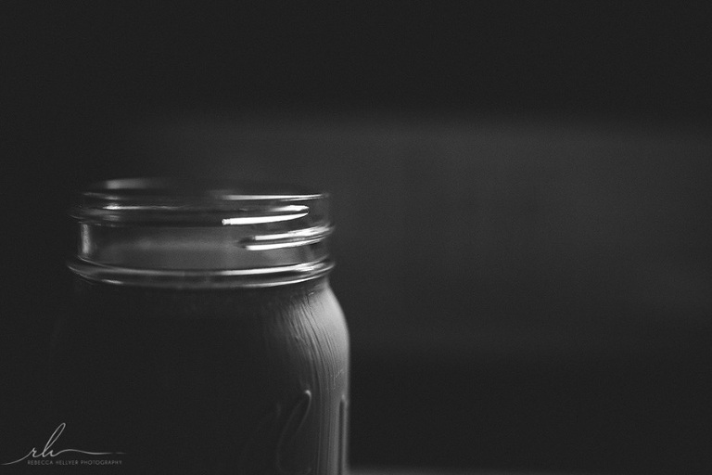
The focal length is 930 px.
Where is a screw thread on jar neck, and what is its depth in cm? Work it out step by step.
Location: (200, 234)
Opposite edges: (78, 230), (328, 236)
Apparent size = √((328 - 78)² + (236 - 230)²) = 250 px
Real size ≈ 6.7 cm
Distance = focal length · real size / apparent size = 930 · 6.7 / 250 = 24.9 cm
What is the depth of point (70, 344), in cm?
24.1
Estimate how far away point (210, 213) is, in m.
0.236
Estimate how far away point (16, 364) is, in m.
0.270
